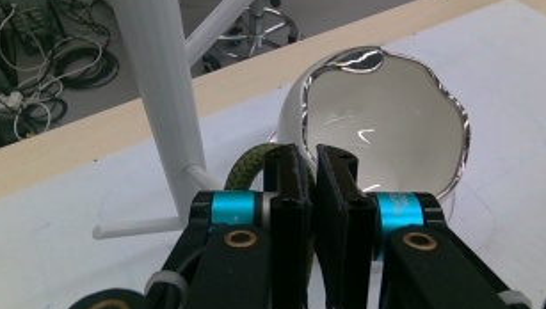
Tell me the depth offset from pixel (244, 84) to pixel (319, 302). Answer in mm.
Around -164 mm.

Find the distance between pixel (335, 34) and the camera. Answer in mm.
Around 509 mm.

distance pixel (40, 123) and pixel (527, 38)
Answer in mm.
Around 1312 mm.

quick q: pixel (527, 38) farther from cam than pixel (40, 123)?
No.

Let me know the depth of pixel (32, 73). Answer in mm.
Around 1353 mm.

